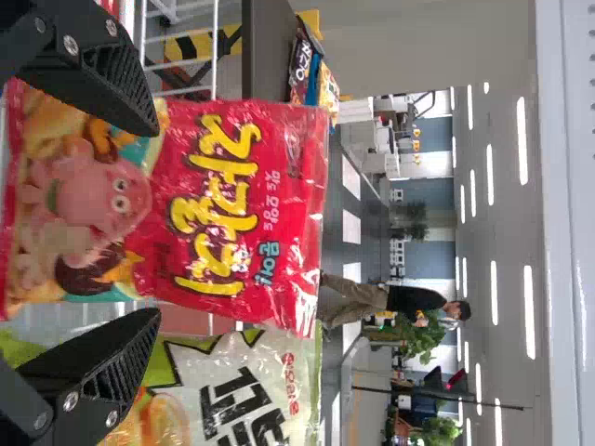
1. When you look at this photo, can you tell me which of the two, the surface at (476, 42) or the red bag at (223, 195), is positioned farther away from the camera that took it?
the surface at (476, 42)
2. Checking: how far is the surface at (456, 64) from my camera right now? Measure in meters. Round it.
1.84m
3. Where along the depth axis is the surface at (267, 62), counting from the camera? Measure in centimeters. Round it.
116cm
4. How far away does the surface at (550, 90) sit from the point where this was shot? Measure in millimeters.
237mm
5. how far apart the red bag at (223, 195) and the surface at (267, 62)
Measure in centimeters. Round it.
105cm
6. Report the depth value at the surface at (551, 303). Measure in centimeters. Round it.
23cm
